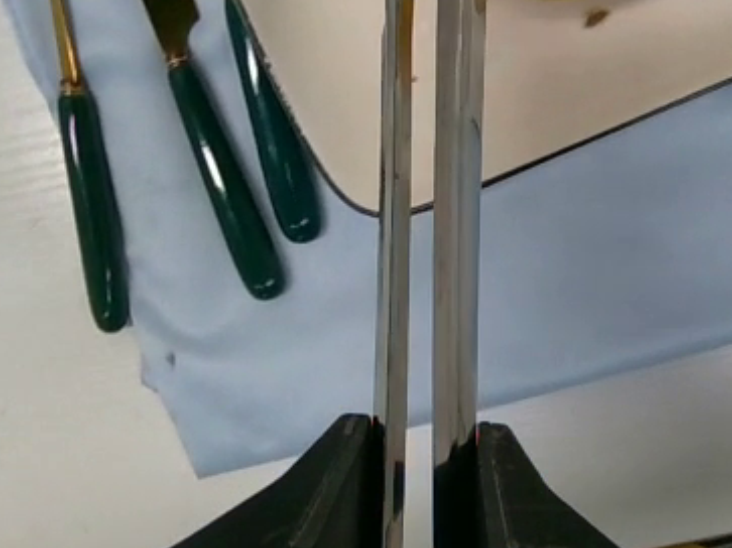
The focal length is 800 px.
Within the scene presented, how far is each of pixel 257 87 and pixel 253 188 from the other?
0.034 m

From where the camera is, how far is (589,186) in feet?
0.864

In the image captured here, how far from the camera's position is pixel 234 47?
26.4cm

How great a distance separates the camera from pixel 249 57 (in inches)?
10.30

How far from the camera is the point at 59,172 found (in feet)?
0.948

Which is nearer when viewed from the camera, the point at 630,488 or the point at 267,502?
the point at 267,502

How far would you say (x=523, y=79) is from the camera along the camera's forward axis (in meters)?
0.250

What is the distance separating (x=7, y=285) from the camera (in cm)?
30.0

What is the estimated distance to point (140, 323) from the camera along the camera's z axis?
0.960 ft

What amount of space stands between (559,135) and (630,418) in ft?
0.367

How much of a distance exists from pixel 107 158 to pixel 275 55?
0.075 m

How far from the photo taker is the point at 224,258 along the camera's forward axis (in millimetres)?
284

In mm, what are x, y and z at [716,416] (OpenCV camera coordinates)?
(131, 53, 281)

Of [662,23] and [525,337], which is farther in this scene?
[525,337]

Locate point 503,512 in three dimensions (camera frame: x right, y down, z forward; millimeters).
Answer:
(17, 29, 94)

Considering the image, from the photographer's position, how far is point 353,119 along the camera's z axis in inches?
9.78

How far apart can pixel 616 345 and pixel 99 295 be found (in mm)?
182

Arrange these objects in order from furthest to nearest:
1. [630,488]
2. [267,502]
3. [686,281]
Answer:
[630,488]
[686,281]
[267,502]

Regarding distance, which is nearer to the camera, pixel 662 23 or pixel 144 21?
pixel 662 23

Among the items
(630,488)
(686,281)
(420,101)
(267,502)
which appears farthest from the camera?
(630,488)

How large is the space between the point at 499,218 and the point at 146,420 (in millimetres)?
152

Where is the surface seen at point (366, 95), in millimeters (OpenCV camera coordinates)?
(1, -54, 250)

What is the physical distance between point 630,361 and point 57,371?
21.1 cm
